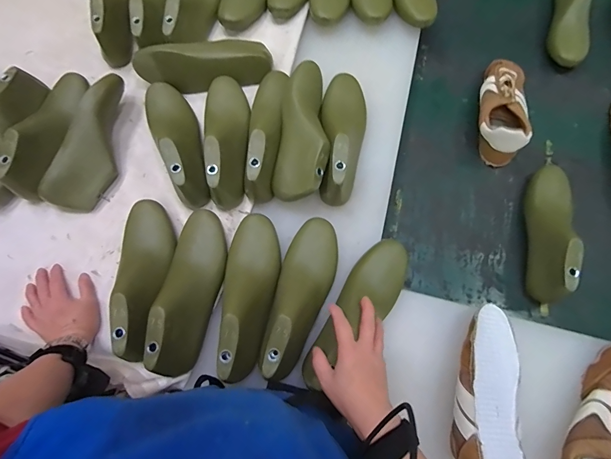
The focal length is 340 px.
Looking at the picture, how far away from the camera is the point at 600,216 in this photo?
2.037 ft

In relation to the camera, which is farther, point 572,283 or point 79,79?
point 79,79

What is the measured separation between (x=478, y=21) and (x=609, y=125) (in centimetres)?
35.0

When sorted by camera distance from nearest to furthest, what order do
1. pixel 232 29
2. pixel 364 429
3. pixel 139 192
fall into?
pixel 364 429, pixel 139 192, pixel 232 29

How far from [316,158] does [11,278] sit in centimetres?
52.9

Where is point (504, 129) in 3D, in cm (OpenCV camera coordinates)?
(34.9, -17.5, 59.6)

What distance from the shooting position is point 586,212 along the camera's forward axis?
2.060 feet

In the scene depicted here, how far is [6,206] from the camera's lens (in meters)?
0.588

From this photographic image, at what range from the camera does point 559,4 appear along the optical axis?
0.731 meters

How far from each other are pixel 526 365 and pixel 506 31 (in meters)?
0.699

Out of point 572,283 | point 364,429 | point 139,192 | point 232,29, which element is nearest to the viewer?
point 364,429

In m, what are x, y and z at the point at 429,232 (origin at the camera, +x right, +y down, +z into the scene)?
(0.224, 0.006, 0.616)

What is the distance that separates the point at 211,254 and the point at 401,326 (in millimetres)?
316

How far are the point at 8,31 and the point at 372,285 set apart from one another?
0.901 meters

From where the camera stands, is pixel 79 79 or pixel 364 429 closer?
pixel 364 429

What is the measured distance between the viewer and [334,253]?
0.546 meters

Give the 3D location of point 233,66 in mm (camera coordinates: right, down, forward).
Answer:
(-131, -295, 620)

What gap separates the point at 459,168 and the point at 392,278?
0.949 ft

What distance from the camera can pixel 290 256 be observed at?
0.529 m

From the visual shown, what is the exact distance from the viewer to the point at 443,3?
0.778 metres

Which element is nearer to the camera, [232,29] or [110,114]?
[110,114]

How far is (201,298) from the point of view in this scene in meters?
0.506

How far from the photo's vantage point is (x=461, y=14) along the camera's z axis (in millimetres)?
774
